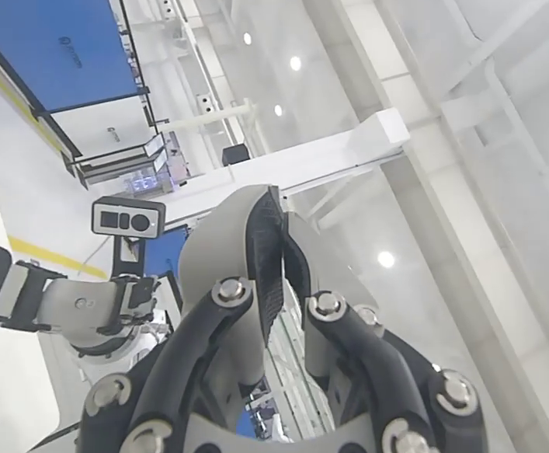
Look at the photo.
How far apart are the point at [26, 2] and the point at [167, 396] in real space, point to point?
2.85 m.

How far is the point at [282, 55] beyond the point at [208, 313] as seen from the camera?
3.85 m.

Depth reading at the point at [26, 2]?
2.06 m.

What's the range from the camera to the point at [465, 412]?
0.07 m.

